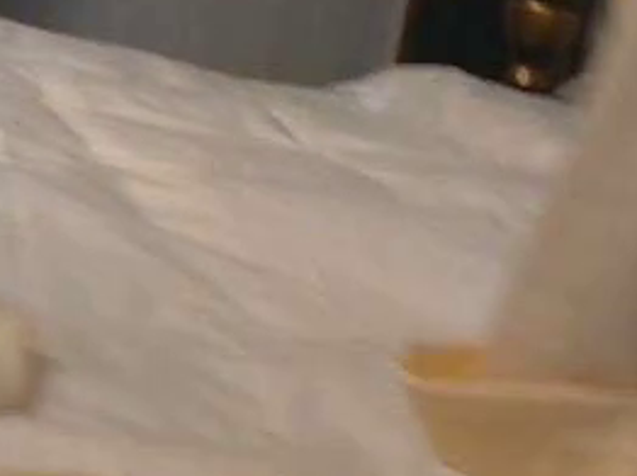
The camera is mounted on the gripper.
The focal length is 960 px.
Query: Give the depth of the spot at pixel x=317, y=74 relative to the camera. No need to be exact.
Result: The spot at pixel x=317, y=74 sits about 385 centimetres away.
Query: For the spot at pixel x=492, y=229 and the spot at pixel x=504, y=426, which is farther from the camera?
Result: The farther one is the spot at pixel x=492, y=229.
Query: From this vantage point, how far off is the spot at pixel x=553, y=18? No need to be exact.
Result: 258 centimetres or so.
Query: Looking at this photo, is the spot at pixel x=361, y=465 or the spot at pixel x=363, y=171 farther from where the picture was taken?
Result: That would be the spot at pixel x=363, y=171.
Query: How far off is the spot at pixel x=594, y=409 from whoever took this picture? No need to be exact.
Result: Close to 25 centimetres.
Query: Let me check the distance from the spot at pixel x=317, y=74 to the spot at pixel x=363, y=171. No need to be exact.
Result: Around 290 centimetres.
